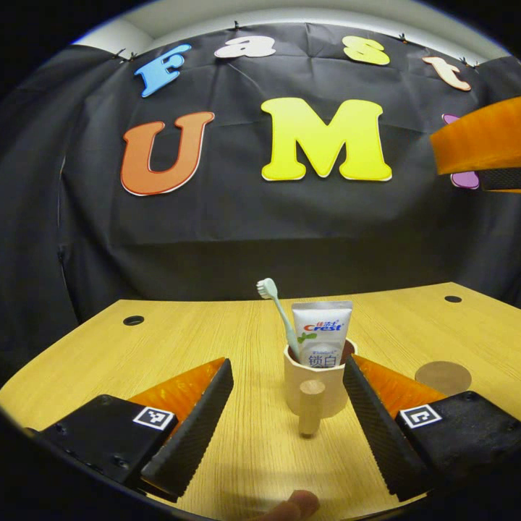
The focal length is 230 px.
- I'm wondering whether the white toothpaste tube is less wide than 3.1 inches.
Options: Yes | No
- Yes
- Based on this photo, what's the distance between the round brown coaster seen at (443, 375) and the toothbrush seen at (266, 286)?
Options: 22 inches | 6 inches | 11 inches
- 11 inches
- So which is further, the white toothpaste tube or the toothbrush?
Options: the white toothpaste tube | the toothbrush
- the toothbrush
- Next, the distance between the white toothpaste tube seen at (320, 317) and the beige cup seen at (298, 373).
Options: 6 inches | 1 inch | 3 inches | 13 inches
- 3 inches
